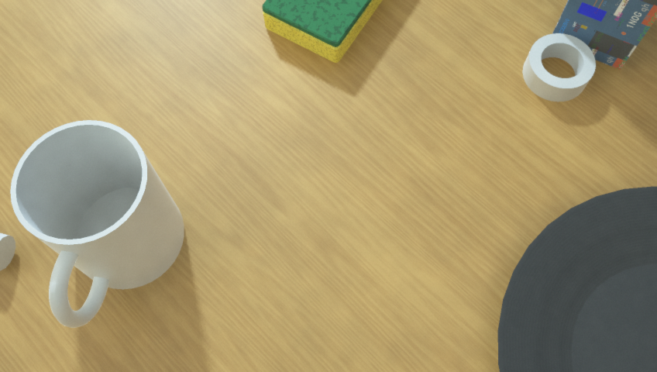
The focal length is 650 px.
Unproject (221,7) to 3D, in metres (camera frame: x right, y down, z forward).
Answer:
(-0.088, -0.148, 0.539)

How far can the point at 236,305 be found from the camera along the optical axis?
43.9 cm

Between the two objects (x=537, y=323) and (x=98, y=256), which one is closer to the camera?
(x=98, y=256)

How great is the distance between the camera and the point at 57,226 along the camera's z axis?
424 mm

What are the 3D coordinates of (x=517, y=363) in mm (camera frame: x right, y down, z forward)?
(118, 111, 405)

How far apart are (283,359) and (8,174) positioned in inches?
9.73

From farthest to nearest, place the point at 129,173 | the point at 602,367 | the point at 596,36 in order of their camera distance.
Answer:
the point at 596,36 > the point at 129,173 > the point at 602,367

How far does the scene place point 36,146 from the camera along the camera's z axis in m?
0.380

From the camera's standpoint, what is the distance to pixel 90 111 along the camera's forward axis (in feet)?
1.642

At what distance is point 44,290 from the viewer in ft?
1.460

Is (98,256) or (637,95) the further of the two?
(637,95)

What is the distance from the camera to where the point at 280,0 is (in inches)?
19.93

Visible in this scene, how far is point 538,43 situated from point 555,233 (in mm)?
154

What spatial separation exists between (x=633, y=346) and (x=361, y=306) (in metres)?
0.178

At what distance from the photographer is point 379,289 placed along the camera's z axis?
442 mm

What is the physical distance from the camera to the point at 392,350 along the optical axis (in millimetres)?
426

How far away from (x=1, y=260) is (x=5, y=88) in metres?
0.148
